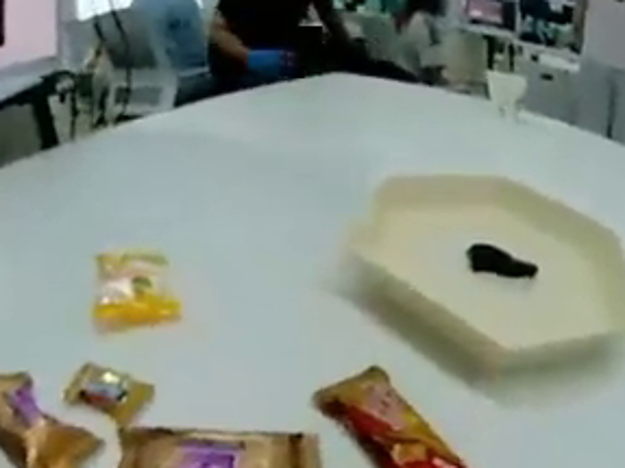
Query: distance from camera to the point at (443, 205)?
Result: 372 mm
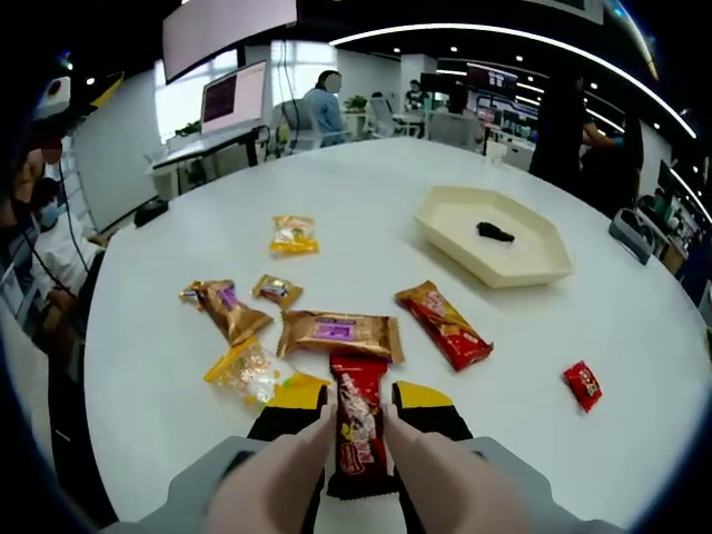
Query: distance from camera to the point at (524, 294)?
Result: 199 mm
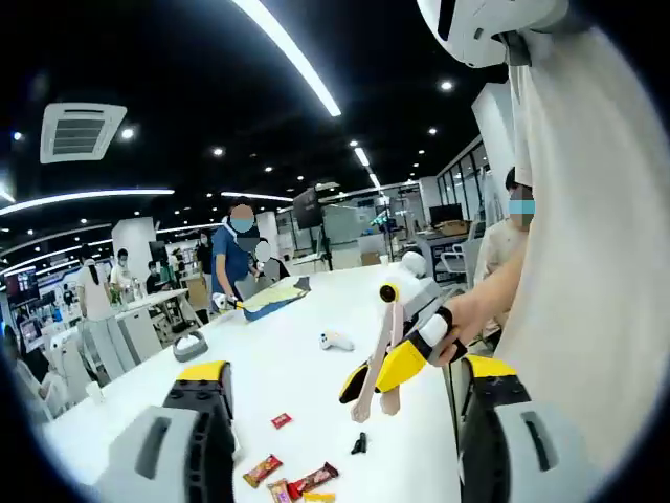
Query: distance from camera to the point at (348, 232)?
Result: 5415 mm
